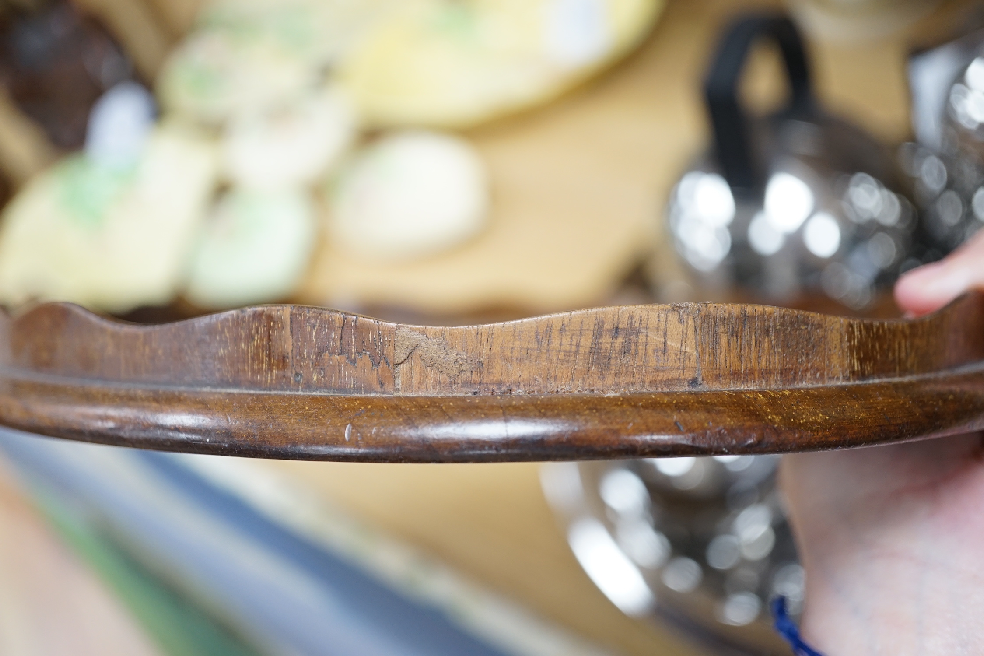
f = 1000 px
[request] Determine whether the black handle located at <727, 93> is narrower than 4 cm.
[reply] No.
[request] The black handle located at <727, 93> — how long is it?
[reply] About 10.5 cm.
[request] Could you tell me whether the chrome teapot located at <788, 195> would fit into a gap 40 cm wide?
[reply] Yes.
